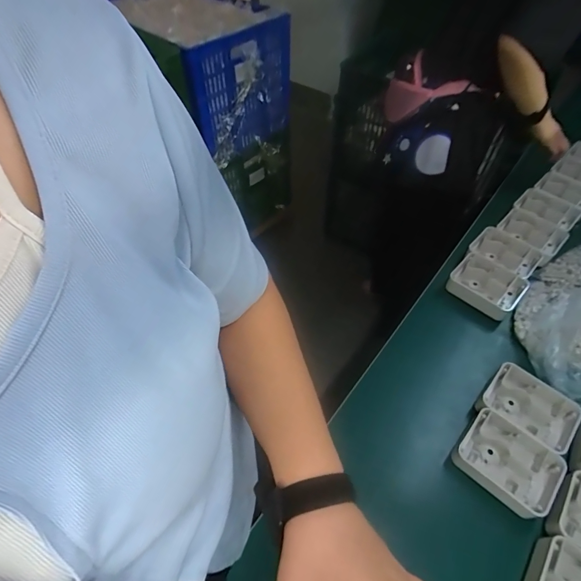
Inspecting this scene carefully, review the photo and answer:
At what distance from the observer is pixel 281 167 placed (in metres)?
1.45

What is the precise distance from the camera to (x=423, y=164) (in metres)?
0.86

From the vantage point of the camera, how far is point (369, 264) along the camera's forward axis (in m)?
1.71

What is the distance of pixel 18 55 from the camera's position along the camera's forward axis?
15.4 cm

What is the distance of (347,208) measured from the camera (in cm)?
163.2

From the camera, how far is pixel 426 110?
922 millimetres

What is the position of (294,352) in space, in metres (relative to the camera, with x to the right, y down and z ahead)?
(0.004, 0.061, 0.361)

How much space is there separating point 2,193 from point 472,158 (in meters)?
1.21

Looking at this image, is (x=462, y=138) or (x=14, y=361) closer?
(x=14, y=361)

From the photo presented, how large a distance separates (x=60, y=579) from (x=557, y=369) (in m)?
0.69

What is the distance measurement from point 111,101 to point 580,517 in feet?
2.32

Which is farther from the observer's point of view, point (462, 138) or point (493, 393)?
point (462, 138)

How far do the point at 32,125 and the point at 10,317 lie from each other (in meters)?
0.08

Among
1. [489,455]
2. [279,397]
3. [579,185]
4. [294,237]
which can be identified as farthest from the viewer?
[294,237]

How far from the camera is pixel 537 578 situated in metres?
0.46

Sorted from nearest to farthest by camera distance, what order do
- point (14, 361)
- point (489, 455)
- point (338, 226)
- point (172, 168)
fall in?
point (14, 361) < point (172, 168) < point (489, 455) < point (338, 226)

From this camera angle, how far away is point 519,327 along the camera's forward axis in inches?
26.78

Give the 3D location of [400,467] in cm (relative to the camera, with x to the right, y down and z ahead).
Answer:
(18.6, 30.0, 62.8)

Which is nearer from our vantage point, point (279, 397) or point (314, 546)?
point (314, 546)

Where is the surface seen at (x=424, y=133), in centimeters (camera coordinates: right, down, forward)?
(29.5, -34.4, 81.6)

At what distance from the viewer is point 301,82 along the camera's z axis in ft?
6.13

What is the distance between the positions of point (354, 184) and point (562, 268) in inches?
36.81

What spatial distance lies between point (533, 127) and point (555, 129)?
4.1 cm
